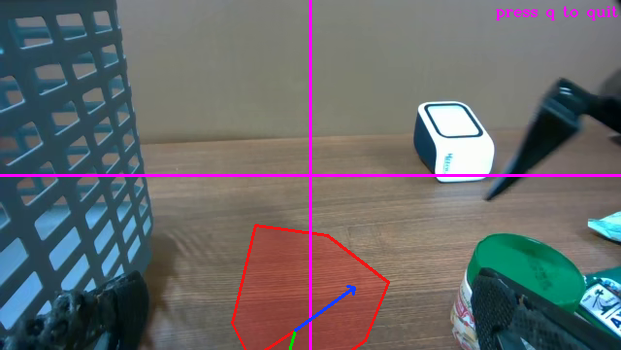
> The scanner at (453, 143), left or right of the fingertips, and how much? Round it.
20 cm to the right
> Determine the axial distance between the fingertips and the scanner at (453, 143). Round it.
36 cm
